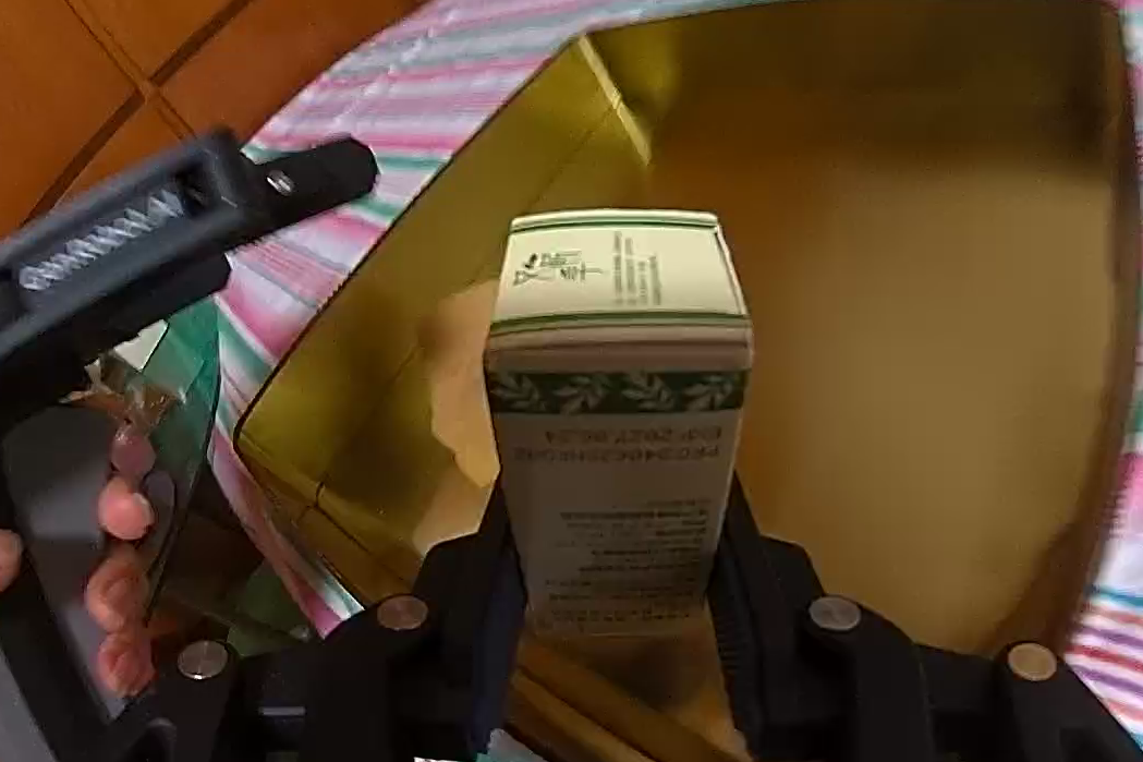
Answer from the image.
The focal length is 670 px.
width of the green-and-white carton in scene - 1.2 in
distance from camera to the sponge - 11.0 in
depth order the tray vs the green-and-white carton - farther - the tray
